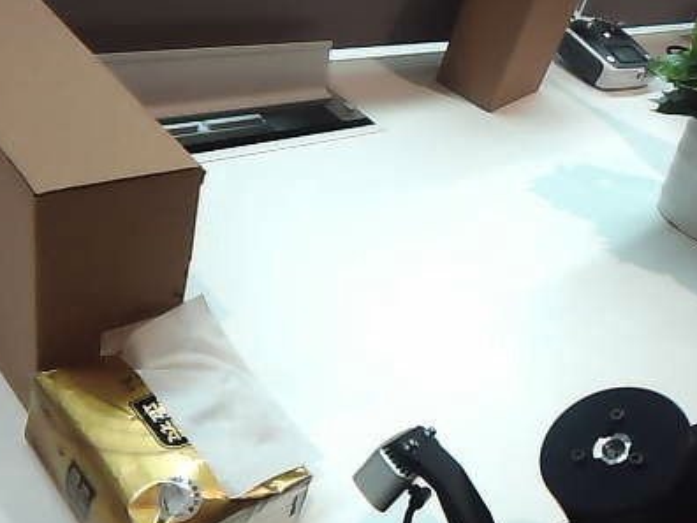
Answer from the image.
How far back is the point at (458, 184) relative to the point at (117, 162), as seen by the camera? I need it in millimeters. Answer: 468 millimetres.
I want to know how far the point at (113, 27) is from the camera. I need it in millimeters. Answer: 812 millimetres.
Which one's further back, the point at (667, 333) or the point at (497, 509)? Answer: The point at (667, 333).
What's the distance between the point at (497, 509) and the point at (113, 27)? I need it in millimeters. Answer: 584 millimetres.
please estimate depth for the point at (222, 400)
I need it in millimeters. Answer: 470 millimetres.
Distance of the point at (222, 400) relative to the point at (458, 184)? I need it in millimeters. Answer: 498 millimetres.
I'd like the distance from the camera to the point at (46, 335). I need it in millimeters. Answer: 452 millimetres.
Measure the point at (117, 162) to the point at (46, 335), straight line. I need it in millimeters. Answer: 105 millimetres.
